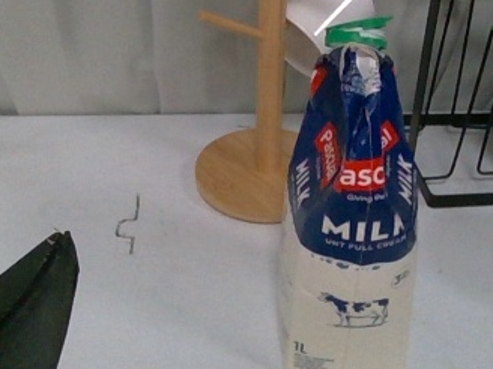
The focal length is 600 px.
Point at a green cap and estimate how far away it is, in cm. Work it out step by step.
Location: (365, 32)
Edges: (326, 33), (384, 33)
Apparent size = 384 - 326 = 58 px
True size ≈ 2.8 cm
Depth = focal length * true size / apparent size = 600 * 2.8 / 58 = 29.0 cm
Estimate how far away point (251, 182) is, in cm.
50.9
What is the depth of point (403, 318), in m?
0.329
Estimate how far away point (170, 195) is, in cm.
51.5
